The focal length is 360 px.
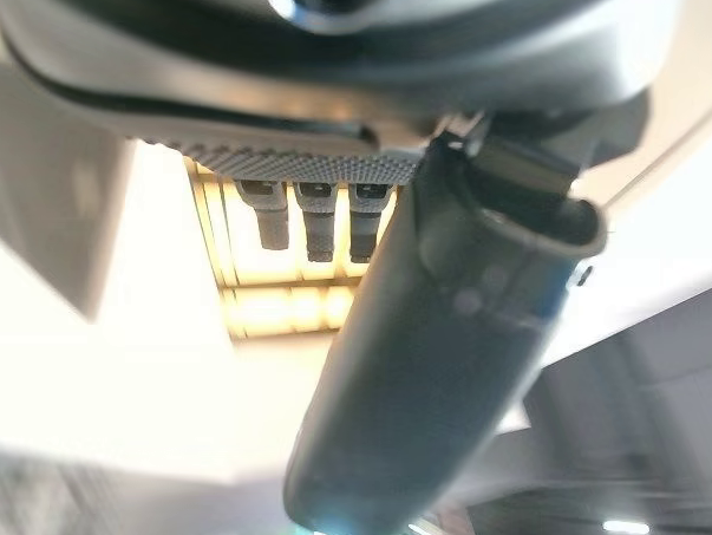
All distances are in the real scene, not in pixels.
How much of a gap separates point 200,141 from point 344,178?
1.32 inches

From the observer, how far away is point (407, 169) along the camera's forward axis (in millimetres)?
85

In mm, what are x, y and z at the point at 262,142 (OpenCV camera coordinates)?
(-16, -21, 63)

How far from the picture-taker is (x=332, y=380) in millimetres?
76

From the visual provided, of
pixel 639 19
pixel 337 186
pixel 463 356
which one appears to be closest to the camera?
pixel 639 19

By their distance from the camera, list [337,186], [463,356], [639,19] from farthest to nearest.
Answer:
1. [337,186]
2. [463,356]
3. [639,19]

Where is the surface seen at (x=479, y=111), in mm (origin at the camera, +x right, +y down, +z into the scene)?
(17, -21, 49)

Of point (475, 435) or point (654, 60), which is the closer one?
point (654, 60)

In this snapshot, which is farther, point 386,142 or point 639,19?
point 386,142

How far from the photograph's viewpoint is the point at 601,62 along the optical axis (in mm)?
42

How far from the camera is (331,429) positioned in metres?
0.07

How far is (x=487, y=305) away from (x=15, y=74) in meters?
0.22

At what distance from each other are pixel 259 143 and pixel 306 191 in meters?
0.06

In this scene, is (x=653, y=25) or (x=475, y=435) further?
(x=475, y=435)

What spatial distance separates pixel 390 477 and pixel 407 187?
0.197 ft

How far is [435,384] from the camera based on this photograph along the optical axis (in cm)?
6.2

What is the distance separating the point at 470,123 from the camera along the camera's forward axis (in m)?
0.05

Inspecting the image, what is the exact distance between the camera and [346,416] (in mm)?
72

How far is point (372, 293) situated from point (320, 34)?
0.04m

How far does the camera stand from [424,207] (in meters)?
0.06

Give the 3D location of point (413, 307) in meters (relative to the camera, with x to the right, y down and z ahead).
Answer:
(0.010, 0.007, 0.059)

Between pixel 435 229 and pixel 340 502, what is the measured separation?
6.7cm

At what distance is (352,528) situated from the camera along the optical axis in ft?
0.28
